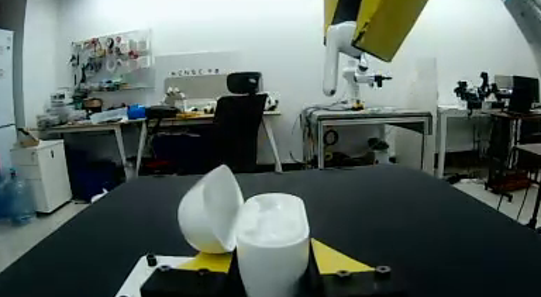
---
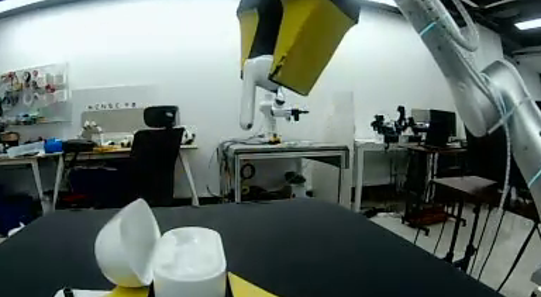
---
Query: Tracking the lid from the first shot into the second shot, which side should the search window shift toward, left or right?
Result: left
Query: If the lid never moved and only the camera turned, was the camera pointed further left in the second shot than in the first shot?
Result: no
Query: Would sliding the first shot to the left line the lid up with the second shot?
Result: yes
